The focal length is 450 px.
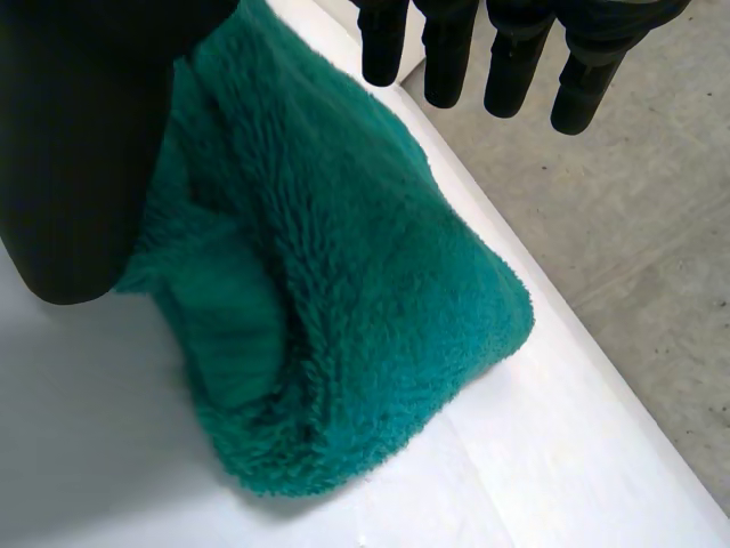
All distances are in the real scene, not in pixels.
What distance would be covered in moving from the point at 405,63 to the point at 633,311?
0.618m

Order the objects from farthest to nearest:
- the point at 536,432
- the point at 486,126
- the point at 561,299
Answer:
the point at 486,126
the point at 561,299
the point at 536,432

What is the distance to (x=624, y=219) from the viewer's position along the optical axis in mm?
649

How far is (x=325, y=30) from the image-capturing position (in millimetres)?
702

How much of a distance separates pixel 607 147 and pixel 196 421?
2.405 ft

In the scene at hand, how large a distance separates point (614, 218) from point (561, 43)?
1.041ft

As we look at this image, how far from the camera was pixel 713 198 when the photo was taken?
58.8 centimetres

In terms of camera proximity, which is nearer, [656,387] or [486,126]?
[656,387]

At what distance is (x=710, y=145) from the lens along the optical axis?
599mm

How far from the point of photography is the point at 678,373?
58.0 cm

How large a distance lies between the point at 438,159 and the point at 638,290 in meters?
0.342

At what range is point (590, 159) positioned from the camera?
0.691 meters

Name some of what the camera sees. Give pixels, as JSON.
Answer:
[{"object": "green towel", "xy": [365, 287]}]

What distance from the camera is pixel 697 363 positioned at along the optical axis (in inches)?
22.43

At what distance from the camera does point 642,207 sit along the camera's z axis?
637mm

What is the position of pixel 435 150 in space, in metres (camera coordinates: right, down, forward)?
(0.120, -0.194, 0.727)

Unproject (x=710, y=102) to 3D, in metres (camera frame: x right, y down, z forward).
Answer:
(0.475, -0.229, 0.606)

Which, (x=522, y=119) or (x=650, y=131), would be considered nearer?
(x=650, y=131)
